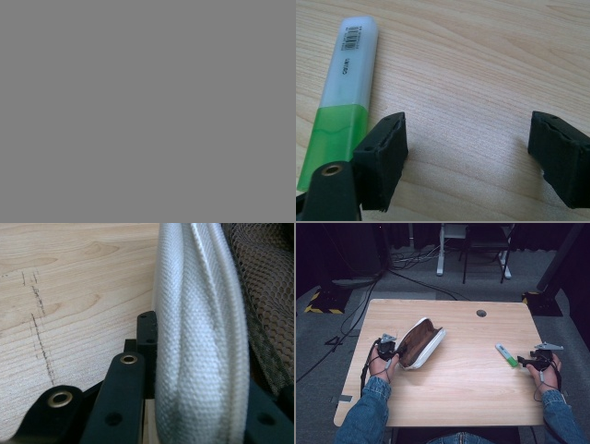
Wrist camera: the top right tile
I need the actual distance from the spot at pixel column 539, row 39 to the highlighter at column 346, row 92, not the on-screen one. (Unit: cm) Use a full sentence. The direct distance between the spot at pixel column 539, row 39 and the highlighter at column 346, row 92 works out to 13.9 centimeters.
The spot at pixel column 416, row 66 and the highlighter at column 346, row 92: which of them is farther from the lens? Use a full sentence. Ranking the spot at pixel column 416, row 66 and the highlighter at column 346, row 92 by depth, the farther comes out as the spot at pixel column 416, row 66.
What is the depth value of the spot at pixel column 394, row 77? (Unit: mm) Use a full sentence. Seen from the camera, the spot at pixel column 394, row 77 lies at a depth of 135 millimeters.
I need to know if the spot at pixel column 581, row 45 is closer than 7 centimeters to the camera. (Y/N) N
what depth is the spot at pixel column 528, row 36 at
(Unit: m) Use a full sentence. The spot at pixel column 528, row 36 has a depth from the camera of 0.152 meters.
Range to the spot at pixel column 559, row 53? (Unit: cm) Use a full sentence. The spot at pixel column 559, row 53 is at a depth of 14.2 centimeters.
